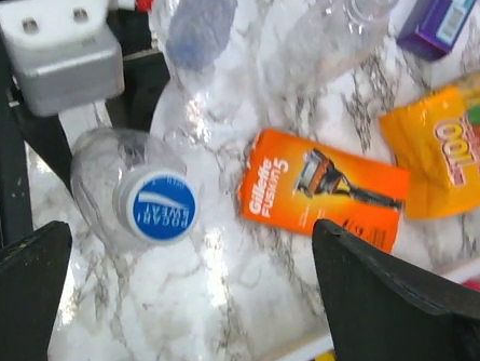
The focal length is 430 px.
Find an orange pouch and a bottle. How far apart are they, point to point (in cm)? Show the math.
Orange pouch: pixel (301, 182), depth: about 46.1 cm
Bottle: pixel (205, 14), depth: about 33.9 cm
Difference in the image plane: about 17.1 cm
Depth difference = 46.1 - 33.9 = 12.2 cm
Straight-line distance = sqrt(difference in the image plane^2 + depth difference^2) = sqrt(17.1^2 + 12.2^2) = 21.0 cm
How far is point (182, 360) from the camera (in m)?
0.461
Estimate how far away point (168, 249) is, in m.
0.462
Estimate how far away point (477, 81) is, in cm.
44.6
